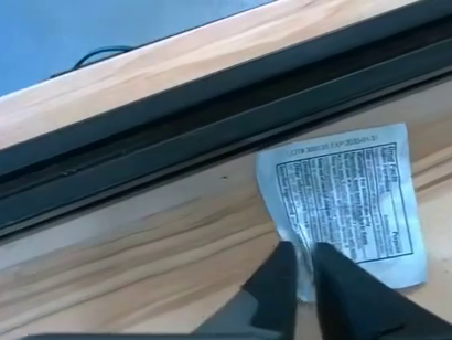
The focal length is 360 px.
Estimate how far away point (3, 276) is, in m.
0.095
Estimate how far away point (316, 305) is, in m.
0.098
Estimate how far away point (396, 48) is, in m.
0.096
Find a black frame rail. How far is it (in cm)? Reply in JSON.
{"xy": [256, 104], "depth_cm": 9.5}
